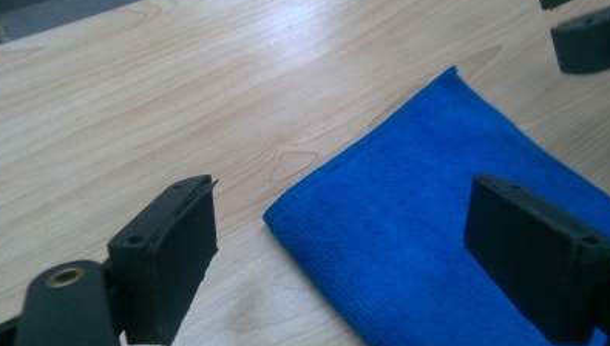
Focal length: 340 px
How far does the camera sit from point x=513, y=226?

0.080 meters

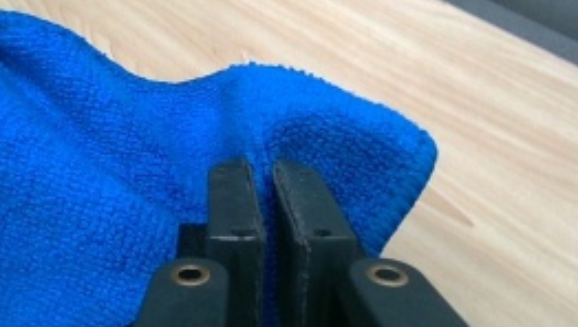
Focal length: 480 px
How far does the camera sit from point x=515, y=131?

0.334 meters

